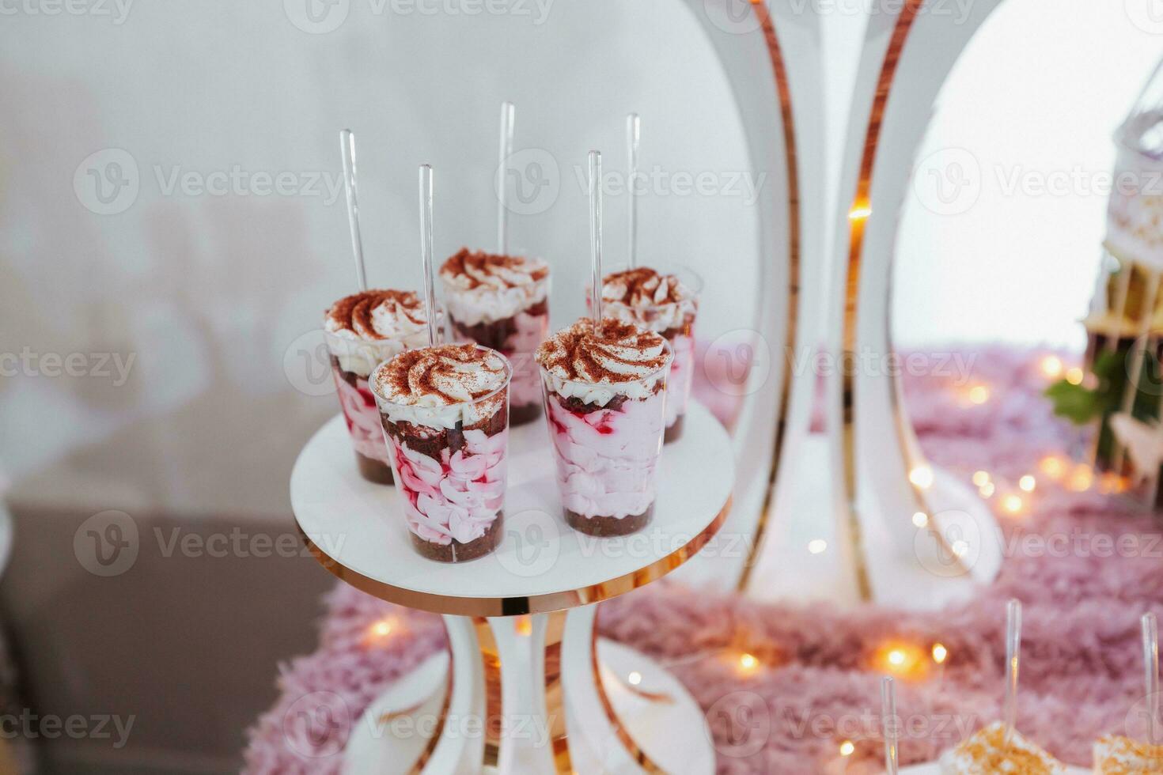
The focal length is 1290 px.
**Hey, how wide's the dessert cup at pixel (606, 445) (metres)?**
0.045 m

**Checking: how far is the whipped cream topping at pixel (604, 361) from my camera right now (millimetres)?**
512 mm

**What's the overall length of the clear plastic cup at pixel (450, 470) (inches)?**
3.4 in

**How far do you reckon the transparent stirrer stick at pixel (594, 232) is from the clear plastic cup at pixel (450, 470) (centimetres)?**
11.2 cm

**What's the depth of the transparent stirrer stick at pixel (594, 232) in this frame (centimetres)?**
52.1 cm

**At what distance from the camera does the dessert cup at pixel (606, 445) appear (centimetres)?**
51.7 cm

